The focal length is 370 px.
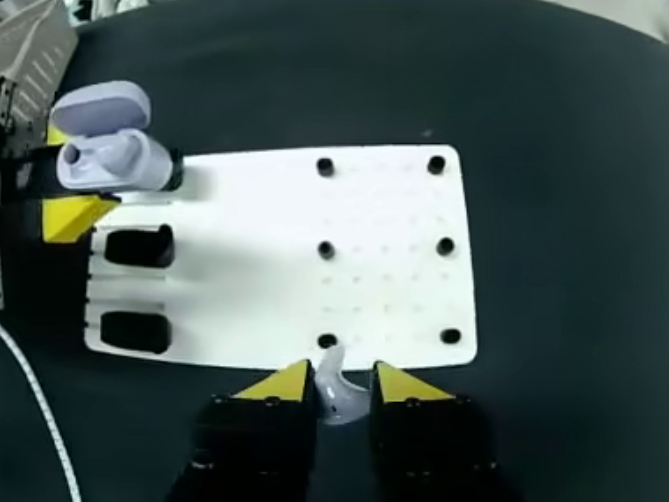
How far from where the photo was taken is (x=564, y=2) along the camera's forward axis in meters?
1.23

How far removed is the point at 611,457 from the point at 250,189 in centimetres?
37.0

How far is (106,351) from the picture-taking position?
0.814 feet

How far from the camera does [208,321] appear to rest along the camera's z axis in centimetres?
24.8

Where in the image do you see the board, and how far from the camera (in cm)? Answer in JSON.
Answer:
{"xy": [284, 282], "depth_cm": 25.0}

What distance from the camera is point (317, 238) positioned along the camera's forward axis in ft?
0.84

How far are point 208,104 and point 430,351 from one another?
0.27 metres

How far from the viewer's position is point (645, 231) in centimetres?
24.7

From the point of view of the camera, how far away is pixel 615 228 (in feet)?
0.82

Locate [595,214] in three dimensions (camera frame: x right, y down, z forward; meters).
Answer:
(0.218, -0.027, 0.254)

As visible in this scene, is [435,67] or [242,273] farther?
[435,67]

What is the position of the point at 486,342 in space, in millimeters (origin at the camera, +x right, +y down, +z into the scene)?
(106, 66, 241)

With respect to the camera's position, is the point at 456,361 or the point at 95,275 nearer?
the point at 456,361

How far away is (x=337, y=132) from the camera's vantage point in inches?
11.10

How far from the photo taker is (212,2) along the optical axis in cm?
33.1

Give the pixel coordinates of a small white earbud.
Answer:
[335, 400]

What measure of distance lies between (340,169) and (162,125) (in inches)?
6.73

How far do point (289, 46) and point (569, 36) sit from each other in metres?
0.30
